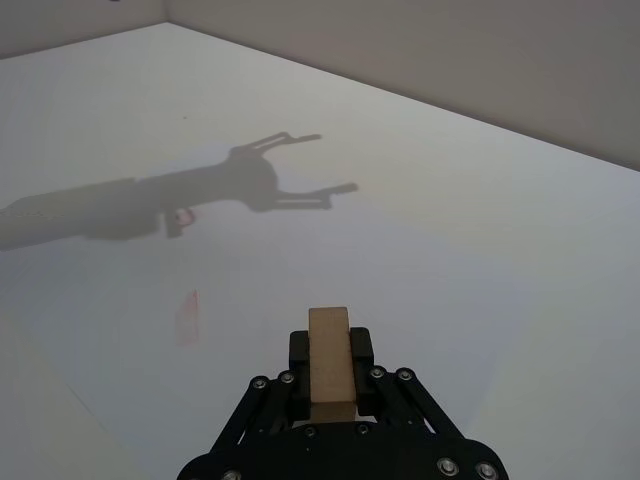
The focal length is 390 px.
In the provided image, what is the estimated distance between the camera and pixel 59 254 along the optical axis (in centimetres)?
25.8

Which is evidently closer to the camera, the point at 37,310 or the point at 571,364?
the point at 571,364

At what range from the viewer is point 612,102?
1.041ft

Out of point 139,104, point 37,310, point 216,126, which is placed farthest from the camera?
point 139,104

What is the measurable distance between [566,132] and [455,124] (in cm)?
9.7

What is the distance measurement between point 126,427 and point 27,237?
17.2 cm

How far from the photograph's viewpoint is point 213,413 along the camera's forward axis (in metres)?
0.18

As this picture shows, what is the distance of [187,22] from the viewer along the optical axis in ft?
2.06

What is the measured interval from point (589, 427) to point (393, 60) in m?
0.38

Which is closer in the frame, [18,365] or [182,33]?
[18,365]

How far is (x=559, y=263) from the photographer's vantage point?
9.97 inches

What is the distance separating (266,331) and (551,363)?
0.499ft

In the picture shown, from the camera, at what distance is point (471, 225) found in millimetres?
279

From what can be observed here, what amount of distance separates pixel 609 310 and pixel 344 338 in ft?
0.57

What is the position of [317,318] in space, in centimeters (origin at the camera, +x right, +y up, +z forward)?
(-0.2, -3.3, 16.6)

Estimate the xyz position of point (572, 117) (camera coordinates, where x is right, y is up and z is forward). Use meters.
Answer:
(0.220, 0.108, 0.342)

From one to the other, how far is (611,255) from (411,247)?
132 mm

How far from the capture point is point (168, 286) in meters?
0.24

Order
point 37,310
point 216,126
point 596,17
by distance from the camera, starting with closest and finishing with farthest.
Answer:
point 37,310 < point 596,17 < point 216,126

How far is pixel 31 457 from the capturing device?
168 millimetres

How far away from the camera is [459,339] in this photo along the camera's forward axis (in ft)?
0.70

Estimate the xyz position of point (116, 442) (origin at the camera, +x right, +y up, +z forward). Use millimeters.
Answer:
(-92, -90, 173)
